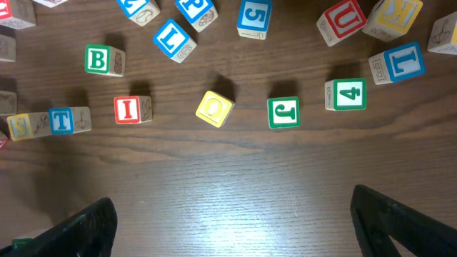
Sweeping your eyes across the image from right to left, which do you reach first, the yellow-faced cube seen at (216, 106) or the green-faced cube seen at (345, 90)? the green-faced cube
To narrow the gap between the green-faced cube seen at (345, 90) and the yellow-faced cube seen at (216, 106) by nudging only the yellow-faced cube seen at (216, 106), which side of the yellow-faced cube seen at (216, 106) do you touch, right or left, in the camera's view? left
